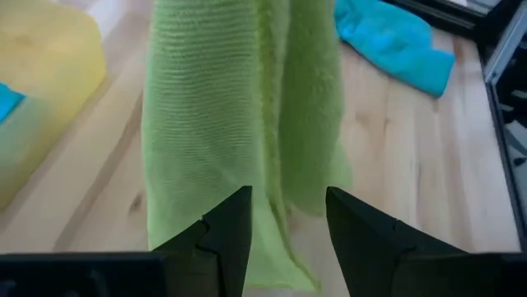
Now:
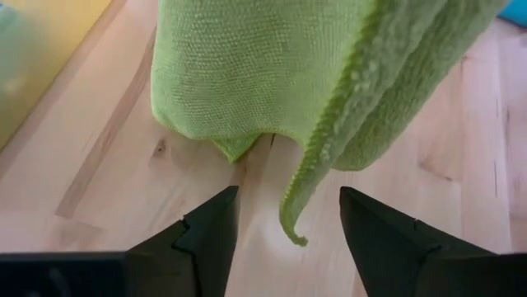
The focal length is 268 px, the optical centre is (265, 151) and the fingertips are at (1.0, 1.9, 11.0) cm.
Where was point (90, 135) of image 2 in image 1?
[79, 193]
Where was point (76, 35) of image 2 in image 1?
[72, 109]
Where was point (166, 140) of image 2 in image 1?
[142, 195]
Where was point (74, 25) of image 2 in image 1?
[71, 101]
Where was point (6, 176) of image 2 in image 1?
[5, 230]
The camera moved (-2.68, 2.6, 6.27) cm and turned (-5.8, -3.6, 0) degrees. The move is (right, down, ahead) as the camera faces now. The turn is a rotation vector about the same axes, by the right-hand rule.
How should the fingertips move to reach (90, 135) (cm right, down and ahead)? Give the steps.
In image 1: (79, 193)
Lens distortion: small
Corrected for the turn = (79, 193) rotated by (5.8, 3.6, 0) degrees = (105, 164)
Shift in y = 164 - 135 = 29 px
Pixels from centre = 164 - 151 = 13 px
Depth = (focal length × move down - pixels from centre × move ahead) / shift = (268 × 2.6 - 13 × 6.27) / 29 = (696.8 - 81.51) / 29 = 615.29 / 29 = 21.2 cm
Right of the camera ≈ -14.0 cm
Down from the camera ≈ -1.2 cm
From the fingertips = (right, down, depth) - fingertips = (-14.0, -1.2, 21.2) - (1.0, 1.9, 11.0) = (-15.0, -3.1, 10.2) cm
Between the fingers? no
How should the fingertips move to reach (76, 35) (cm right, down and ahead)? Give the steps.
In image 1: (72, 109)
Lens distortion: small
Corrected for the turn = (72, 109) rotated by (5.8, 3.6, 0) degrees = (93, 83)
Shift in y = 83 - 35 = 48 px
Pixels from centre = 83 - 151 = -68 px
Depth = (focal length × move down - pixels from centre × move ahead) / shift = (268 × 2.6 - (-68) × 6.27) / 48 = (696.8 - (-426.36)) / 48 = 1123.16 / 48 = 23.4 cm
Right of the camera ≈ -16.9 cm
Down from the camera ≈ -10.2 cm
From the fingertips = (right, down, depth) - fingertips = (-16.9, -10.2, 23.4) - (1.0, 1.9, 11.0) = (-17.9, -12.1, 12.4) cm
Between the fingers? no
